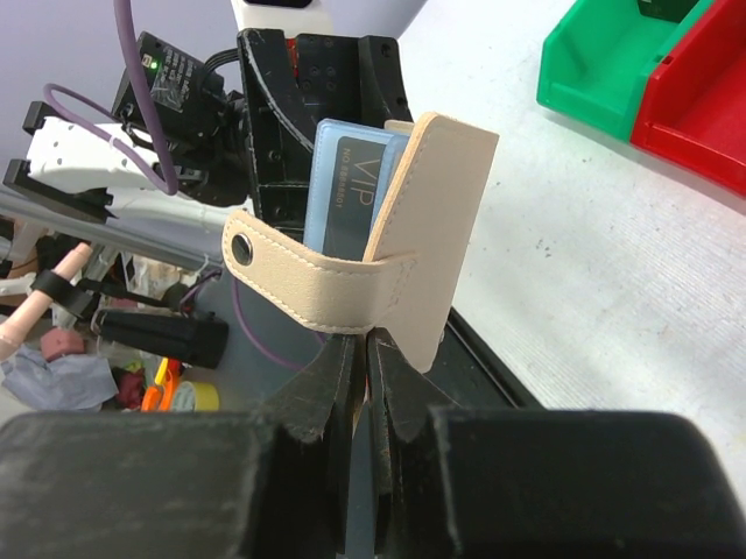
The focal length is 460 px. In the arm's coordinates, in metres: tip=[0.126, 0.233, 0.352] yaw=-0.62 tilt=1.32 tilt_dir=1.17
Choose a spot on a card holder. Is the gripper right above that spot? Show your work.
Card holder: at (400, 290)
Going straight down, the gripper lands at: (361, 335)
Error right in the picture ~ 0.016 m
Error up in the picture ~ 0.012 m
Picture right, in the arm's axes = (cos(yaw), sin(yaw)) = (cos(-0.62), sin(-0.62)) = (0.814, -0.581)
Picture up, in the arm's axes = (-sin(yaw), cos(yaw)) = (0.581, 0.814)
Move = error right * picture right + error up * picture up = 0.016 * (0.814, -0.581) + 0.012 * (0.581, 0.814) = (0.020, 0.000) m
Target = tip + move = (0.126, 0.233) + (0.020, 0.000) = (0.146, 0.233) m
Distance to move = sqrt(0.020**2 + 0.000**2) = 0.02000 m
Lined up (within 0.02 m)? 0.02000 >= 0.02, so no
